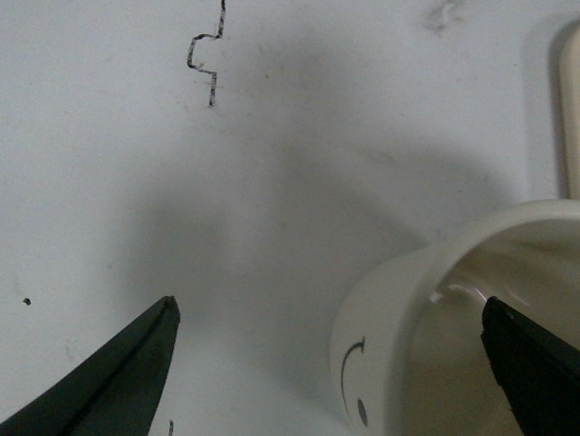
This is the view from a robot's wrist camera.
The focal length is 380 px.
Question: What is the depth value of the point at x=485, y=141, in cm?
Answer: 19.0

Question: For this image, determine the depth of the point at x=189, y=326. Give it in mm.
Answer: 157

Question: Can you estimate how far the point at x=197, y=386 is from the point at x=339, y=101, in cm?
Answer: 14.5

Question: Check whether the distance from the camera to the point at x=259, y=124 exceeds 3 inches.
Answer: yep

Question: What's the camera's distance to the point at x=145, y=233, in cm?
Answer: 16.4

